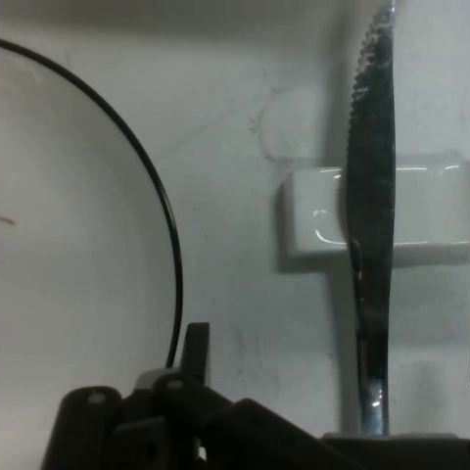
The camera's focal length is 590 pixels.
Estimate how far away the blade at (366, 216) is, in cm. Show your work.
Real size: about 1.7 cm
Endpoints: (346, 216), (393, 217)
Apparent size = sqrt((393 - 346)^2 + (217 - 216)^2) = 47 px
Depth = focal length * real size / apparent size = 590 * 1.7 / 47 = 21.3 cm
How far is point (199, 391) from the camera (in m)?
0.124
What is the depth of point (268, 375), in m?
0.226
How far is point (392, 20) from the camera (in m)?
0.221
